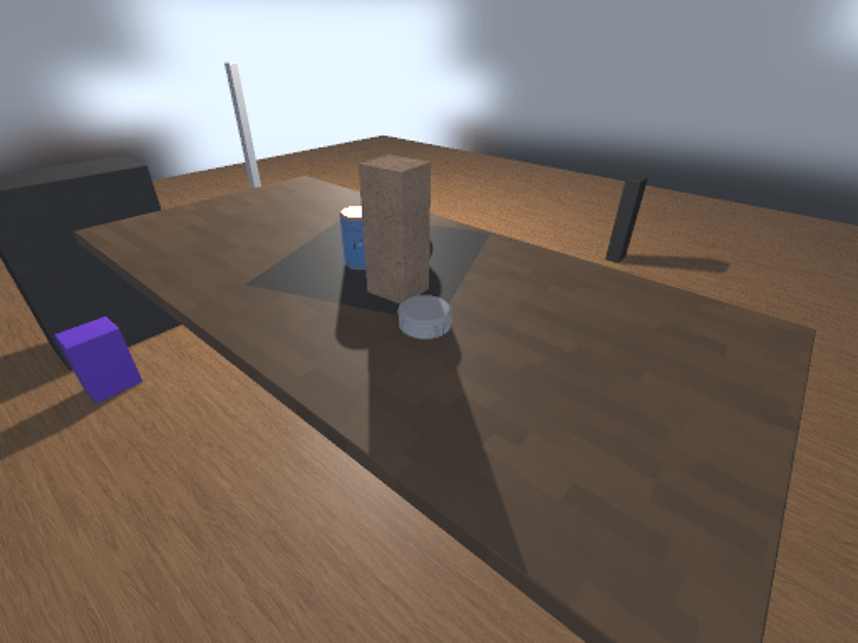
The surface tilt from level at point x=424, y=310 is 0 deg.
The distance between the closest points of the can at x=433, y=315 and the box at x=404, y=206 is 2.8 centimeters.
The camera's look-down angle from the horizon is 33 deg.
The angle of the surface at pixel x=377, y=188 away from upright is 0 deg.
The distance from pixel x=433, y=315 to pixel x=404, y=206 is 17.2 centimeters.
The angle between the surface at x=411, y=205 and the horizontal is 90 deg.
